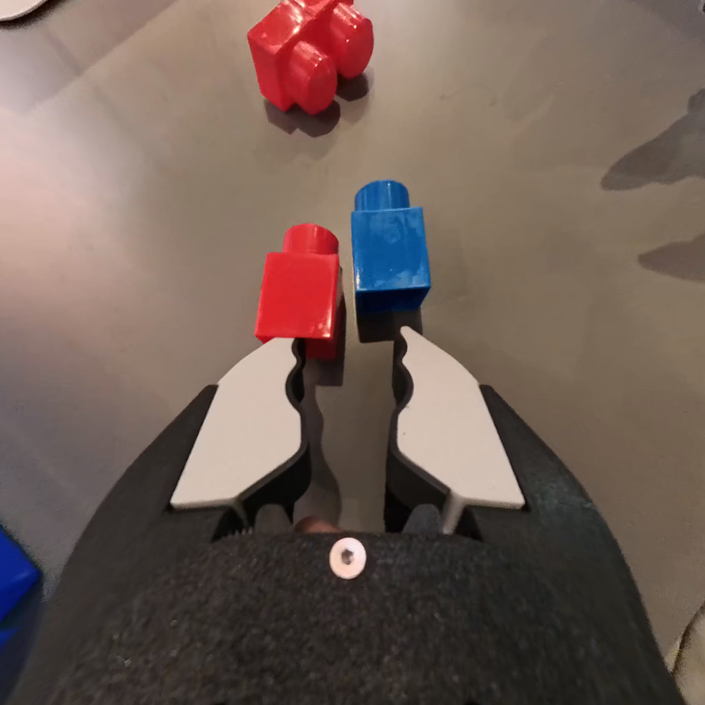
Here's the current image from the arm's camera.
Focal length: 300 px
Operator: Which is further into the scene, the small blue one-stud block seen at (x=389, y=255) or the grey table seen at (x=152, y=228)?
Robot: The grey table
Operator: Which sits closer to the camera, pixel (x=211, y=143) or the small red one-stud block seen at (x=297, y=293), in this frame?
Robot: The small red one-stud block seen at (x=297, y=293)
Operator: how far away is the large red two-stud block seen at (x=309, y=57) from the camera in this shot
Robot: 5.9 inches
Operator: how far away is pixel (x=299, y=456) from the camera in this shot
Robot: 2.8 inches
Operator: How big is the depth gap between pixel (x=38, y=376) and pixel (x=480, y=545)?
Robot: 4.0 inches
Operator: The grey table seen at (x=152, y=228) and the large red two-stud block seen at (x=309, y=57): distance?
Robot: 4.8 inches
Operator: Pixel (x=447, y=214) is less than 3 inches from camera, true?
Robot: No
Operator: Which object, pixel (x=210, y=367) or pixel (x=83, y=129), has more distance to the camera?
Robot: Pixel (x=83, y=129)
